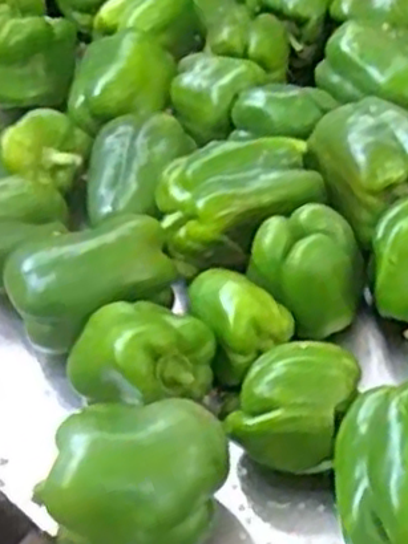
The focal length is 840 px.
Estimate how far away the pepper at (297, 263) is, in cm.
61.0
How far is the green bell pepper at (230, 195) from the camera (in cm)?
64.1
